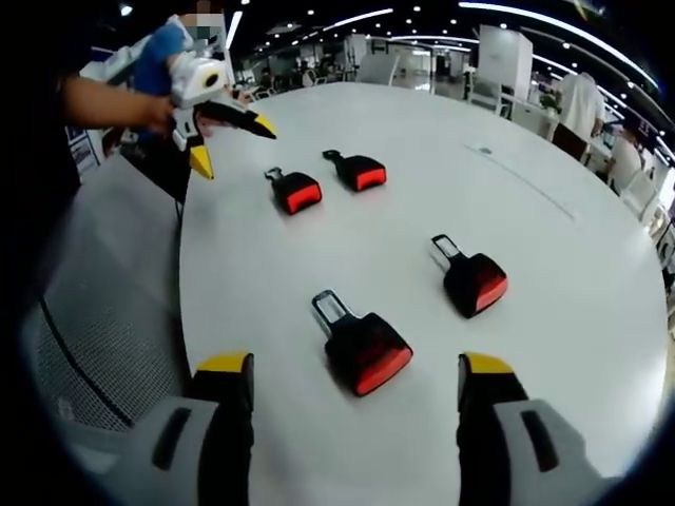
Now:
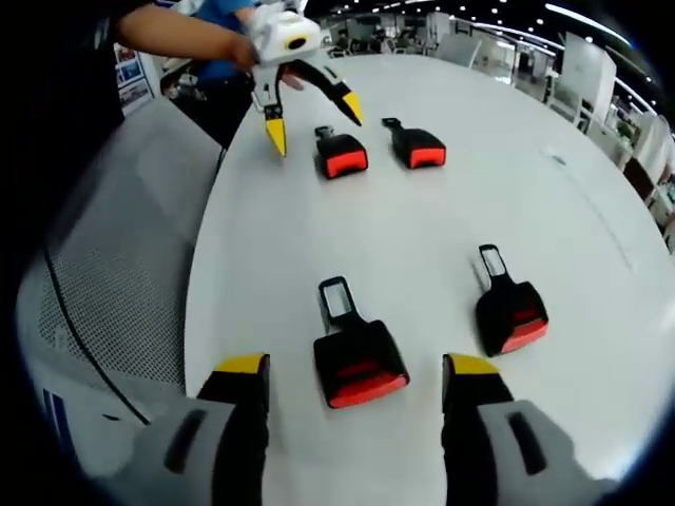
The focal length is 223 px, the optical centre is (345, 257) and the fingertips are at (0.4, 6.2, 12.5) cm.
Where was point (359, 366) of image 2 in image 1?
[370, 351]
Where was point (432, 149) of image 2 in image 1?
[373, 170]
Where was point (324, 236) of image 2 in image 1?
[299, 262]
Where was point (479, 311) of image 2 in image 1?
[447, 286]
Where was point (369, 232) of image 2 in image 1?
[337, 250]
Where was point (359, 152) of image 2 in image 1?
[312, 186]
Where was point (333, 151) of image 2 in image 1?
[289, 189]
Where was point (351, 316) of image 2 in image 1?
[347, 318]
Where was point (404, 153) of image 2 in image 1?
[349, 179]
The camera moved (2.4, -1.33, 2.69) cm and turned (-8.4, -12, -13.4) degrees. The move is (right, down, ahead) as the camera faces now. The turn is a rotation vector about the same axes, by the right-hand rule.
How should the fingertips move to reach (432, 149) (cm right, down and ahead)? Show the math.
In image 1: (373, 170)
Lens distortion: too large to triangulate
Depth by eye ≈ 21.2 cm
Right of the camera ≈ 9.6 cm
Down from the camera ≈ -12.0 cm
Offset = (right, down, depth) - fingertips = (9.6, -12.0, 21.2) - (0.4, 6.2, 12.5) = (9.2, -18.2, 8.7) cm
Between the fingers? no
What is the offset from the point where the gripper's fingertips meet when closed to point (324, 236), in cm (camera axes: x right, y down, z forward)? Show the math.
In image 1: (299, 262)
Lens distortion: small
With the camera's turn undone = (299, 262) rotated by (8.4, 12, 13.4) degrees = (350, 224)
Disparity in x = 350 - 324 = 26 px
Pixels from centre = 350 - 345 = 5 px
Depth = (focal length · move right - pixels from centre · move ahead) / disparity = (223 · 2.4 - 5 · 2.69) / 26 = (535.2 - 13.45) / 26 = 521.75 / 26 = 20.1 cm
Right of the camera = (x - centre x) · depth / focal length = (324 - 345) · 20.1 / 223 = -1.9 cm
Down from the camera = (y - centre y) · depth / focal length = (236 - 257) · 20.1 / 223 = -1.9 cm
Offset = (right, down, depth) - fingertips = (-1.9, -1.9, 20.1) - (0.4, 6.2, 12.5) = (-2.3, -8.1, 7.6) cm
Between the fingers? no
